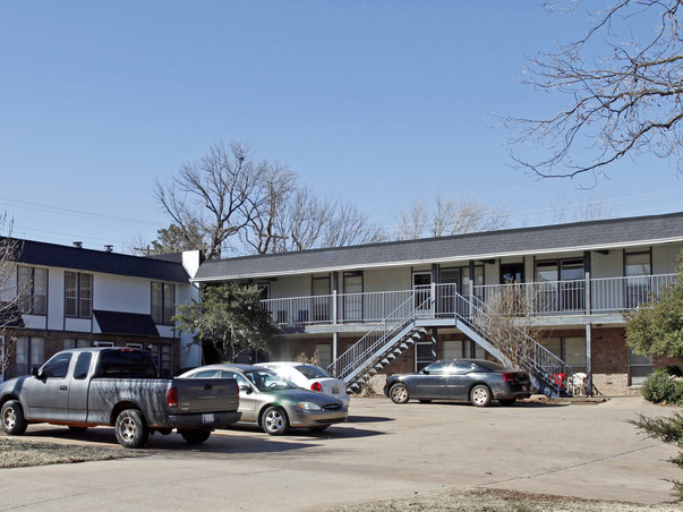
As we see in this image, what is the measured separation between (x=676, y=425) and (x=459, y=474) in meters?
5.85

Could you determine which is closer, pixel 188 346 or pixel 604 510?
pixel 604 510

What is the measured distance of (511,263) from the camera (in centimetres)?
3663

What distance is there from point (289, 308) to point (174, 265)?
7.19 m

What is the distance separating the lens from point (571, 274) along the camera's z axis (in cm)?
3509

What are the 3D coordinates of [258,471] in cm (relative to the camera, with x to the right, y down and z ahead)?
(-119, 312, 1321)

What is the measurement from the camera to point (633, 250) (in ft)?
111

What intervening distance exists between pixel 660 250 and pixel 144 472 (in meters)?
25.2

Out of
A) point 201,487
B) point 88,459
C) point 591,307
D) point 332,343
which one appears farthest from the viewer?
point 332,343

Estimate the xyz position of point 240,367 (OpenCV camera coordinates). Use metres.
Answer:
(-2.28, 2.52, 20.76)

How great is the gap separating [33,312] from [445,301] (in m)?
16.6

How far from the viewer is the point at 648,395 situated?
26687mm

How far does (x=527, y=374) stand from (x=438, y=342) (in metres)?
8.77

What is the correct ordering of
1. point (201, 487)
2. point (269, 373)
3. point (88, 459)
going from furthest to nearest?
point (269, 373) → point (88, 459) → point (201, 487)

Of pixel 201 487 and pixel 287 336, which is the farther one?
pixel 287 336

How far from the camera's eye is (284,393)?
64.1 feet

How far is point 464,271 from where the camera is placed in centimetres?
3757

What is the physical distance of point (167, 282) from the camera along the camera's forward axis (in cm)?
4398

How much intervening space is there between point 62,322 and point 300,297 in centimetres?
1023

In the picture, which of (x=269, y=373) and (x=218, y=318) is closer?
(x=269, y=373)

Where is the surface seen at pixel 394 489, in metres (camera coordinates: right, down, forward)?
(0.68, 2.98, 11.72)

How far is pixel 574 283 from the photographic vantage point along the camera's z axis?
33.5 m

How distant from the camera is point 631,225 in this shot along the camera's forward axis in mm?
31787
